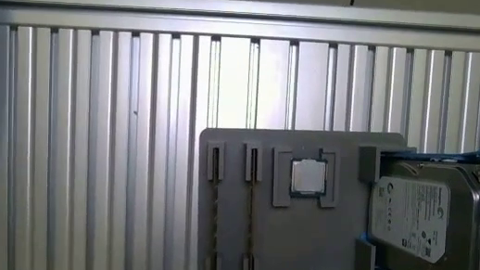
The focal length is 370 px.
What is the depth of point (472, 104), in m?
0.37
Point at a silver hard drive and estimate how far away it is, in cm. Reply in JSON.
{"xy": [421, 227], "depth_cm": 28.0}
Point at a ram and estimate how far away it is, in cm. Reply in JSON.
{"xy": [249, 227], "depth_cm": 36.7}
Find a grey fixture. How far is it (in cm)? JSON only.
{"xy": [334, 254], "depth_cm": 37.2}
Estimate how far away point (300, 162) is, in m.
0.35
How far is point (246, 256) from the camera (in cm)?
36.4
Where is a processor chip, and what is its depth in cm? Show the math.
Pixel: (306, 176)
Edge pixels: (309, 159), (309, 195)
Size in the image = 195 - 159 = 36 px
True size ≈ 3.5 cm
Distance = focal length * true size / size in the image = 370 * 3.5 / 36 = 36.0 cm
